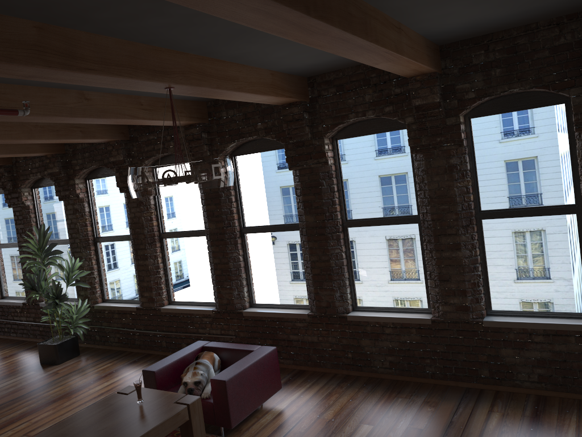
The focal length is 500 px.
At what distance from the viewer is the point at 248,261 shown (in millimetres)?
6542

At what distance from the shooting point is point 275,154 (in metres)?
6.20

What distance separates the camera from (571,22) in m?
4.28

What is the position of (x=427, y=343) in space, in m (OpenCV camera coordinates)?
(1.42, 1.55, 5.25)

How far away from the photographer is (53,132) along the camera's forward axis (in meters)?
6.14

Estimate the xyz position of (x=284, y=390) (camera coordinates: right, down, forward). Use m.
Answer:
(-0.07, 2.14, 5.54)

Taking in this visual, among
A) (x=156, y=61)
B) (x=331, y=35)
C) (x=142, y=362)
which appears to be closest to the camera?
(x=331, y=35)

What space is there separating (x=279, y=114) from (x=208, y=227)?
183 cm

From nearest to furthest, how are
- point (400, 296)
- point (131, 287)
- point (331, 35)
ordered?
point (331, 35) → point (400, 296) → point (131, 287)

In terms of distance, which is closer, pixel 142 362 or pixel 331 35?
pixel 331 35

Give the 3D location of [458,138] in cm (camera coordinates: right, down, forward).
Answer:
(161, -54, 484)

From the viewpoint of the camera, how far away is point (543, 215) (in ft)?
15.5

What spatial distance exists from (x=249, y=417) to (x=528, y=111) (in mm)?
4006

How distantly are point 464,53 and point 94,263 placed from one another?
627 cm

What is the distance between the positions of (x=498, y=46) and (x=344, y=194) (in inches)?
86.8

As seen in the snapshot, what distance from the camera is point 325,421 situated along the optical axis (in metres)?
4.73

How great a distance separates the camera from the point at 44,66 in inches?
114

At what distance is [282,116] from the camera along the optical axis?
5.63m

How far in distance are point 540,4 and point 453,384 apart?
3.62m

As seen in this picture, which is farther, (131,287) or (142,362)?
(131,287)

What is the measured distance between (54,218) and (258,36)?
6.35 metres

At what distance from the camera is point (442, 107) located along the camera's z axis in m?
4.80

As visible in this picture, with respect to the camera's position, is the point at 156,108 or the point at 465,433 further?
the point at 156,108
